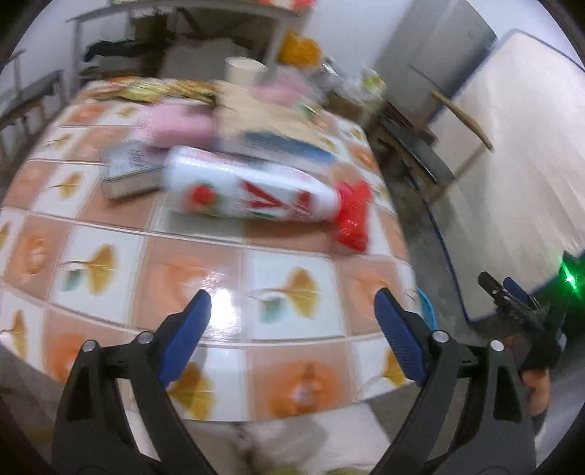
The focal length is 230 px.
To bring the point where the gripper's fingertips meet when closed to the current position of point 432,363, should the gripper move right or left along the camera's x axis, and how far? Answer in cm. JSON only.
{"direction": "right", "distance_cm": 4.9}

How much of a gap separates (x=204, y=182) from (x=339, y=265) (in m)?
0.16

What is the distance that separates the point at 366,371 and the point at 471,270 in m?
1.27

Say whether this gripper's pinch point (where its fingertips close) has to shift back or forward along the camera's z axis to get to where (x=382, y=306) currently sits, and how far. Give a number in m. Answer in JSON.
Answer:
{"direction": "back", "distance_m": 0.030}

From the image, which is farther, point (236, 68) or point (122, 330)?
point (236, 68)

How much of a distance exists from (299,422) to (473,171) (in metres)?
1.55

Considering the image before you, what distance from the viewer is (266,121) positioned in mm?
198

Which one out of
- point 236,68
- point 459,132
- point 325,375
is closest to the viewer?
point 325,375

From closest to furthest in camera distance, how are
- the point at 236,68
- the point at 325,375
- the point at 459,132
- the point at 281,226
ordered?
1. the point at 325,375
2. the point at 281,226
3. the point at 236,68
4. the point at 459,132

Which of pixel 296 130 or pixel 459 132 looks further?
pixel 459 132

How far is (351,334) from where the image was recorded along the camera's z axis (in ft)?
0.66

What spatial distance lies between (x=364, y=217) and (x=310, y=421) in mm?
218

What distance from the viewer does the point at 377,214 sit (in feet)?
1.08

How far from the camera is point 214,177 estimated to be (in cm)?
17.2

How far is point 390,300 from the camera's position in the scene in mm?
95

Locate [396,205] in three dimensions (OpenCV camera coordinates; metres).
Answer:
(0.621, -0.167, 1.262)

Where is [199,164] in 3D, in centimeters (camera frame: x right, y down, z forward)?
(-8.0, -5.7, 17.1)

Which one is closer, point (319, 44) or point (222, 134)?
point (222, 134)

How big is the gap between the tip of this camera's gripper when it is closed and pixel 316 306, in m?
0.09

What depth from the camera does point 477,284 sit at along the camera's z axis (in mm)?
942

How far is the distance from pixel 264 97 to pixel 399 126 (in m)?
0.96

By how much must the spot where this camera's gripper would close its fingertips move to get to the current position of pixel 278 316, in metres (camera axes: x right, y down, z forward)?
(-0.013, 0.039, 0.058)

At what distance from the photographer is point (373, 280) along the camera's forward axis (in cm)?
25.0

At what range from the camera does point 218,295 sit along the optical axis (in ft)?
0.59

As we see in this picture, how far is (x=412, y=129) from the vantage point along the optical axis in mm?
1037

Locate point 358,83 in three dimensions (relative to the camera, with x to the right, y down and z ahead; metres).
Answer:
(0.584, -1.366, 1.657)

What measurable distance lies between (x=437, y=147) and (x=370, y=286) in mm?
1649
